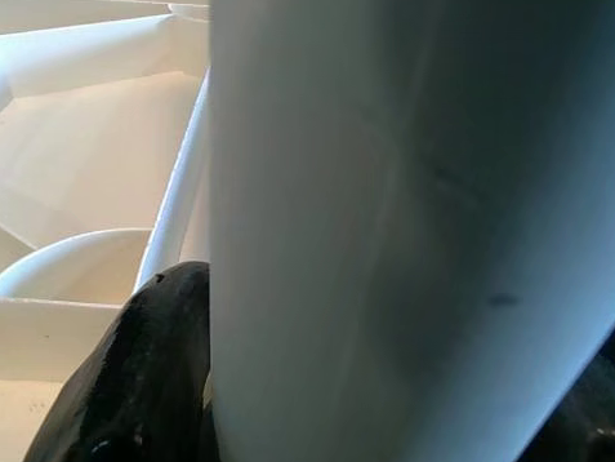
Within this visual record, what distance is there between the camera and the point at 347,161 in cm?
5.2

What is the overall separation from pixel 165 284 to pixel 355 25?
1.81 inches

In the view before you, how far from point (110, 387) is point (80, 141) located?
167 mm

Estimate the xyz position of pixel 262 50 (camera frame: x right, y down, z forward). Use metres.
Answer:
(-0.005, -0.019, 0.054)

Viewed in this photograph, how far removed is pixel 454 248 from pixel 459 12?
2.1 cm

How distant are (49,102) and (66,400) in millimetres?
191

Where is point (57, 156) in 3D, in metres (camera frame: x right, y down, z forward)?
(-0.095, -0.028, 0.193)

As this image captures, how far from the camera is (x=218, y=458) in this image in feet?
0.219

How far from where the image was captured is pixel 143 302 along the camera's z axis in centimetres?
7.1

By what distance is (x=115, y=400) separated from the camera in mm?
58

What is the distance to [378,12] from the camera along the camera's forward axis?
0.045 meters

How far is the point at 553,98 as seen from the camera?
1.72 inches

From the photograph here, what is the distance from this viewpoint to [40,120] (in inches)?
8.15

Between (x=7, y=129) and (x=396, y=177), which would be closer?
(x=396, y=177)

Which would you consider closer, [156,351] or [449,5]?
[449,5]

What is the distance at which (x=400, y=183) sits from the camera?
5.1cm

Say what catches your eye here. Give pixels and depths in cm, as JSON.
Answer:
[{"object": "leg", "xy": [418, 217], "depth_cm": 5.1}]

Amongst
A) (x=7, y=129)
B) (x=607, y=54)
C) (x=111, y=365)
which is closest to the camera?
(x=607, y=54)
